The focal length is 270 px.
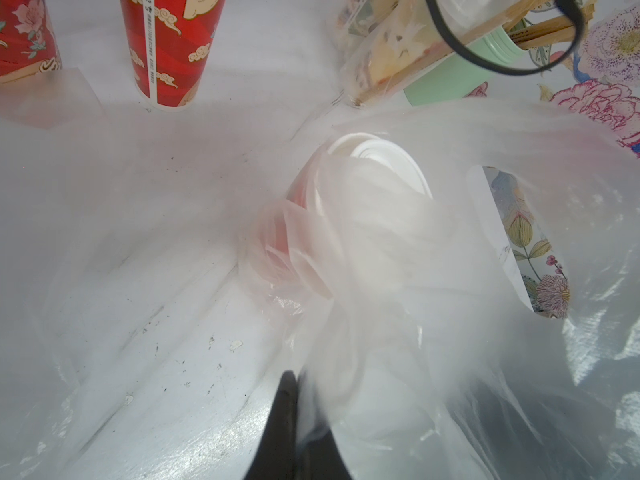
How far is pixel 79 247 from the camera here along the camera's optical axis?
8.32 inches

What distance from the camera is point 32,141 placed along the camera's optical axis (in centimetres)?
20.6

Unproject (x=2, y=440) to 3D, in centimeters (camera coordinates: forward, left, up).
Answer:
(17.1, 22.0, -13.0)

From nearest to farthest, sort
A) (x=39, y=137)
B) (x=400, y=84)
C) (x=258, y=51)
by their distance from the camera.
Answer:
(x=39, y=137)
(x=258, y=51)
(x=400, y=84)

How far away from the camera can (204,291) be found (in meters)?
0.259

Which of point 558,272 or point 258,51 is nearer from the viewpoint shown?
point 258,51

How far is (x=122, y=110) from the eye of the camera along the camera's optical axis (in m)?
0.248

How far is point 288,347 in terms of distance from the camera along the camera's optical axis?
29.5cm

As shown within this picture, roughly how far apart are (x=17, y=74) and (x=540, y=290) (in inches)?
33.91

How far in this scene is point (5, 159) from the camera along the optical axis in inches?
7.67

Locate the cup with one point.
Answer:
[398, 163]

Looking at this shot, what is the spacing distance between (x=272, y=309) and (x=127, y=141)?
0.215m

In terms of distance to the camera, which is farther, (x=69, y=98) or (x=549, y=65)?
(x=549, y=65)

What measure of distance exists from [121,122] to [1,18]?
0.103m

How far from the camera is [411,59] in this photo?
1.103 feet

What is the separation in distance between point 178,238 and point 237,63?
8.79 inches

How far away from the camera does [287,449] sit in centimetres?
6.3

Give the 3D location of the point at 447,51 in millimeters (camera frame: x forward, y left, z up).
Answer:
(319, -145, 204)
